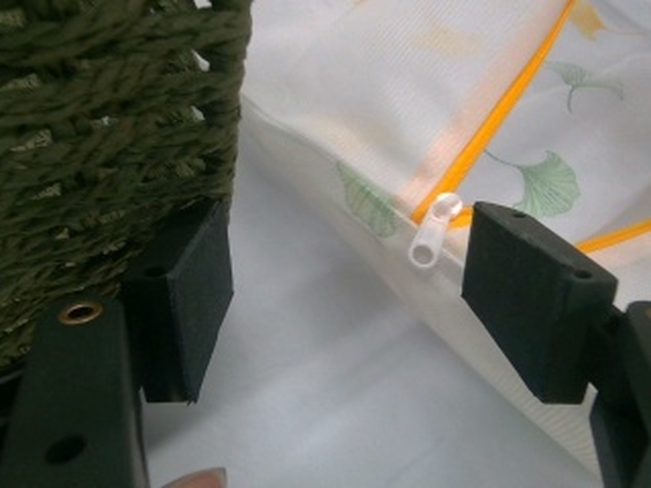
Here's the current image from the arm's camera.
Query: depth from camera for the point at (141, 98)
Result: From where the picture was taken, the point at (141, 98) is about 71mm away.
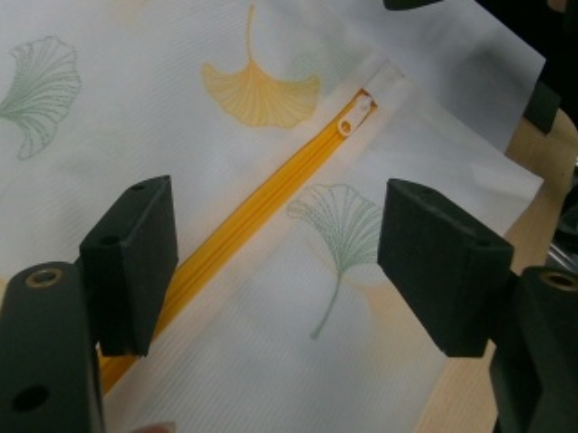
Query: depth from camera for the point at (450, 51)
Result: From where the picture was taken, the point at (450, 51) is about 239mm away.
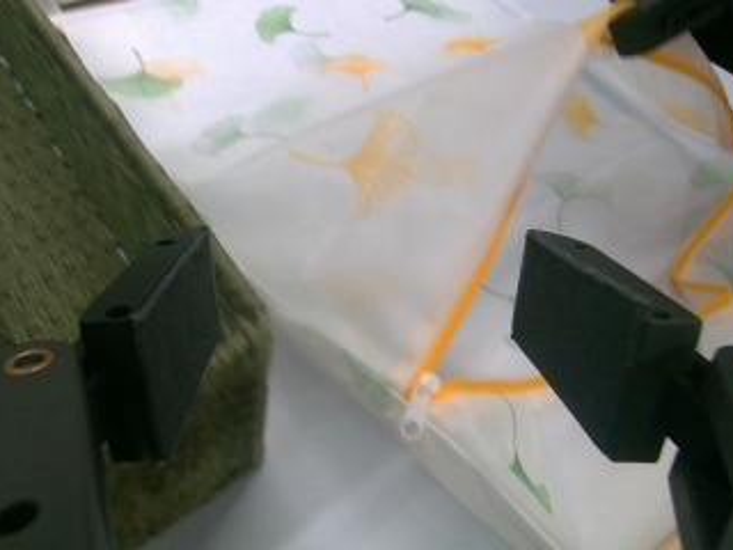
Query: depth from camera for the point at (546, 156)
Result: From where the picture was taken, the point at (546, 156) is about 364mm away.
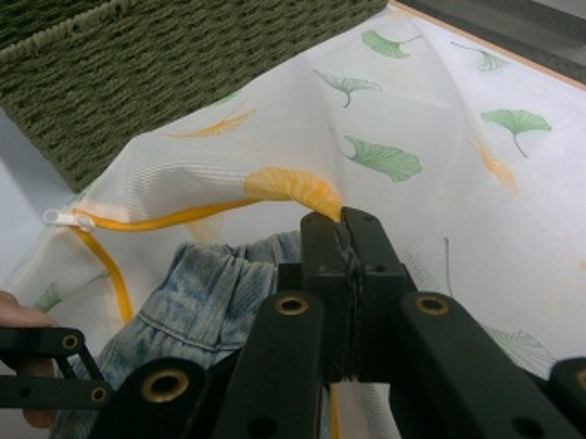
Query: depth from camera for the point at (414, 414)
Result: From where the picture was taken, the point at (414, 414) is about 68mm away.
